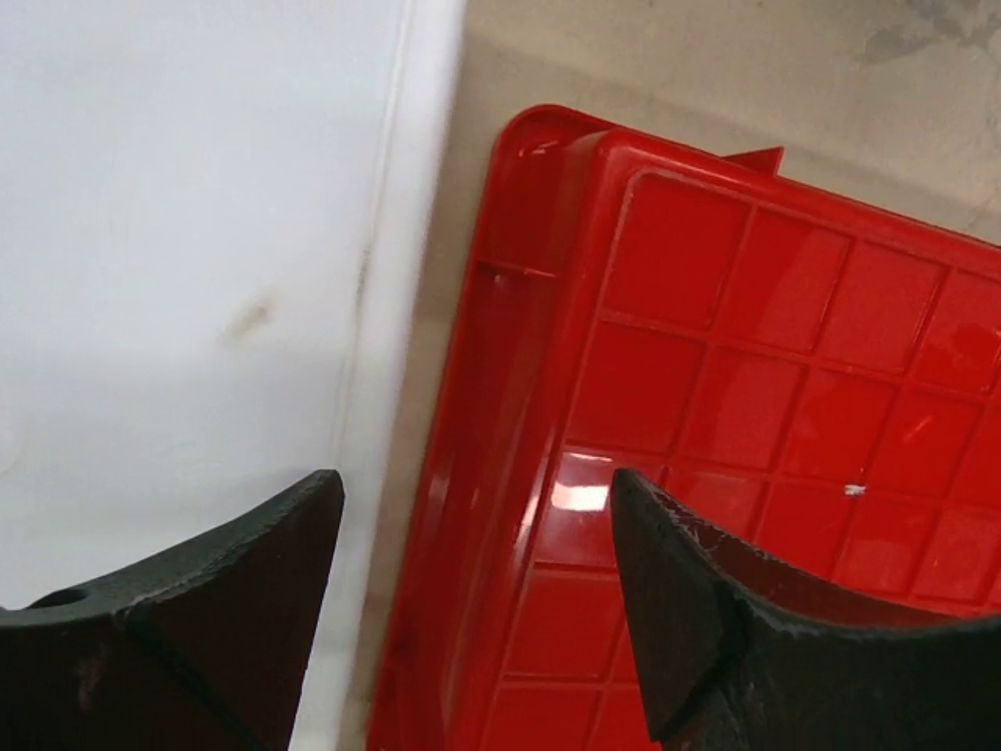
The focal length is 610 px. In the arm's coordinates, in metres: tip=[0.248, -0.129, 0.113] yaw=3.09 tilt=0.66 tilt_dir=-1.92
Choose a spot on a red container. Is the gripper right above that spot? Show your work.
Red container: pixel (745, 335)
Spot straight below the gripper: (429, 393)
Gap right in the image ≈ 0.086 m
Gap up in the image ≈ 0.032 m
Image right, in the arm's axes = (cos(yaw), sin(yaw)) = (cos(3.09), sin(3.09)) = (-0.999, 0.052)
Image up, in the arm's axes = (-sin(yaw), cos(yaw)) = (-0.052, -0.999)
Move = gap right * image right + gap up * image up = 0.086 * (-0.999, 0.052) + 0.032 * (-0.052, -0.999) = (-0.088, -0.027) m
New position = tip + move = (0.248, -0.129) + (-0.088, -0.027) = (0.160, -0.156) m
Length of the move = sqrt((-0.088)^2 + (-0.027)^2) = 0.092 m
Lined up (within 0.02 m)? 0.092 >= 0.02, so no
